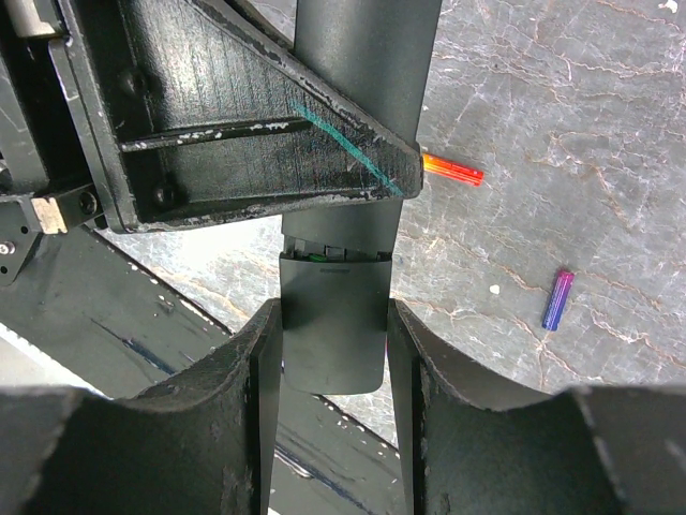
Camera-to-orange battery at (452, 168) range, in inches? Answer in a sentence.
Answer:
The orange battery at (452, 168) appears at a camera distance of 10.9 in.
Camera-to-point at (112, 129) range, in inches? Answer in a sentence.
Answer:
The point at (112, 129) appears at a camera distance of 4.1 in.
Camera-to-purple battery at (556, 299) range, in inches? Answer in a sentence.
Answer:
The purple battery at (556, 299) appears at a camera distance of 11.5 in.
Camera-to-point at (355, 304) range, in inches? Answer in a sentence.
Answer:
The point at (355, 304) appears at a camera distance of 5.6 in.
